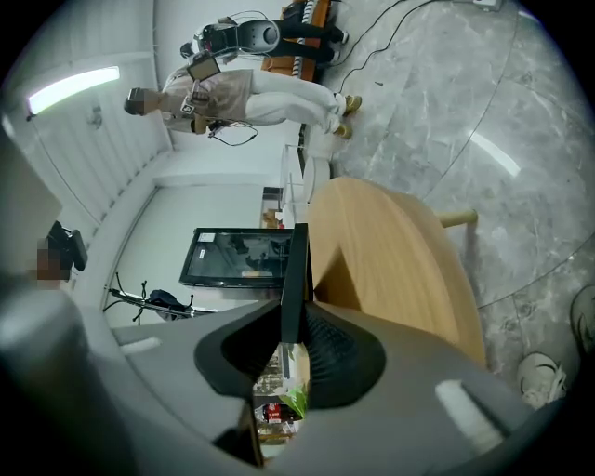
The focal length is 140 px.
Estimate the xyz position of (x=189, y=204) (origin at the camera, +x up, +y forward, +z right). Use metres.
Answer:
(0.415, 1.662, -1.475)

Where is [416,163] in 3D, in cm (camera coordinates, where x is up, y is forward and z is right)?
(27.9, 40.9, 47.2)

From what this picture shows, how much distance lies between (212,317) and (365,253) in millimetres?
120

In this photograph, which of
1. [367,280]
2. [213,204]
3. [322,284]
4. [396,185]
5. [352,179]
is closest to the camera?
[367,280]

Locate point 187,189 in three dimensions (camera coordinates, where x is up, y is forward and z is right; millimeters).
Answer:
(714, 1824, -1687)

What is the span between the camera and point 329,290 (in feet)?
0.57

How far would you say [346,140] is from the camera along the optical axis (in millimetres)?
917

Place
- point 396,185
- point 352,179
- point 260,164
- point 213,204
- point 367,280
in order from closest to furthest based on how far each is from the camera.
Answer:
point 367,280
point 352,179
point 396,185
point 213,204
point 260,164

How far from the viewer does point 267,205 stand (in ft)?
6.97

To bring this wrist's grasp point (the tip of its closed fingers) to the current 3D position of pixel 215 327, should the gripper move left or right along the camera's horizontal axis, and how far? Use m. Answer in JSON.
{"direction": "left", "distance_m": 0.037}

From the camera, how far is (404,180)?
479mm

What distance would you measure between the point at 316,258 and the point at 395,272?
161 millimetres

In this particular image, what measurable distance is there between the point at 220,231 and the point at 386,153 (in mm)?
1052

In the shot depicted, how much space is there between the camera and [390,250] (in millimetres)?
81

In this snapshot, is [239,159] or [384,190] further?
[239,159]

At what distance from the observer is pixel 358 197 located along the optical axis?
120mm

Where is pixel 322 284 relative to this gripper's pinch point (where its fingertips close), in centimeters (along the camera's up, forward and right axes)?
(-2.2, 9.5, 4.7)

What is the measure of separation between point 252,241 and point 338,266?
0.77 metres

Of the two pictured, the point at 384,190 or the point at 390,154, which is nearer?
the point at 384,190

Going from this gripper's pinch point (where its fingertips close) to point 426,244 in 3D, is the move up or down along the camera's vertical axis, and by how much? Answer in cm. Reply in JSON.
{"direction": "up", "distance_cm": 4.8}

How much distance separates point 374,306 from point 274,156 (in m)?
2.52

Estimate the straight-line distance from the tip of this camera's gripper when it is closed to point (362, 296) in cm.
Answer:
6.4

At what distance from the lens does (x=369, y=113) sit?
62.0 cm

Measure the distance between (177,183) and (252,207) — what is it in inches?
56.50

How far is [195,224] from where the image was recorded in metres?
1.51

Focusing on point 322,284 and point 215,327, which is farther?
point 322,284

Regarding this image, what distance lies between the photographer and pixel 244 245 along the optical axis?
827 millimetres
